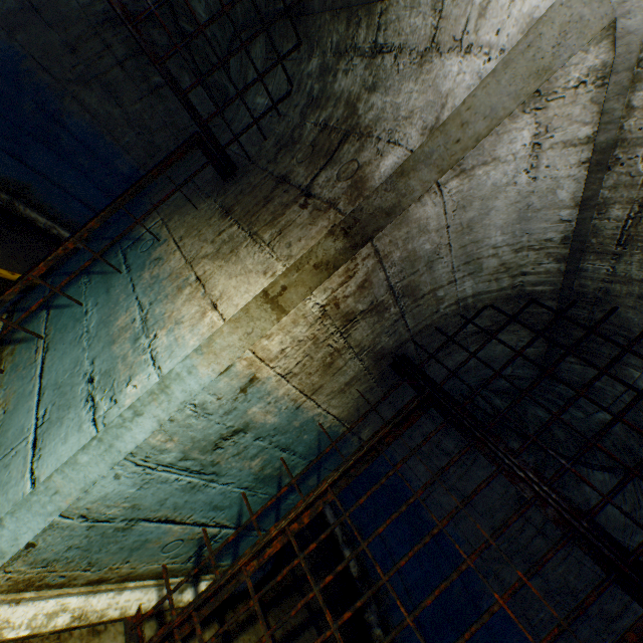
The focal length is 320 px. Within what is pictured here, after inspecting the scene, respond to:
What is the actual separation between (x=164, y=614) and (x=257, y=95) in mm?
3452

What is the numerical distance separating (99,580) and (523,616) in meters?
3.36

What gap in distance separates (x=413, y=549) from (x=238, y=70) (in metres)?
3.47

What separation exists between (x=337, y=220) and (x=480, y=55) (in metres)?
0.70

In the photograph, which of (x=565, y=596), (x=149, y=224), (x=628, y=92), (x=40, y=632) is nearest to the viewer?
(x=628, y=92)

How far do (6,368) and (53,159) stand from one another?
11.4ft

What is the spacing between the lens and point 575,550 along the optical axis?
2.92 m

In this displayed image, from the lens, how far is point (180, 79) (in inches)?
164

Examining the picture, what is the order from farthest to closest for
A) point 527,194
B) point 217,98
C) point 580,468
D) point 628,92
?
1. point 217,98
2. point 580,468
3. point 527,194
4. point 628,92

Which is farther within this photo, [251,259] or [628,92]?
[251,259]

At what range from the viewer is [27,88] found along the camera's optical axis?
3.37m

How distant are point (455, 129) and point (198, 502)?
2.08 meters

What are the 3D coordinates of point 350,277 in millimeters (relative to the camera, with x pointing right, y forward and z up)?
(124, 1387, 189)

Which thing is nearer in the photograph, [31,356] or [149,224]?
[31,356]

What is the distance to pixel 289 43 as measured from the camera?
191cm

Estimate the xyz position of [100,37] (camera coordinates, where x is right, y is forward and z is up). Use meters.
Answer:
(-2.36, 3.45, 3.04)

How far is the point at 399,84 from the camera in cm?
129

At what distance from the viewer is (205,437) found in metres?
1.46

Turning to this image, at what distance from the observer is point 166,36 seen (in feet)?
11.9

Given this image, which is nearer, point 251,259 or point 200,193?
point 251,259

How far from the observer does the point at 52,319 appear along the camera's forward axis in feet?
6.67

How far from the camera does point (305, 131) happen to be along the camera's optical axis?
173 cm

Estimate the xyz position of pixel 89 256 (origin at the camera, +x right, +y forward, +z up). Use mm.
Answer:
(-1709, 2373, 478)
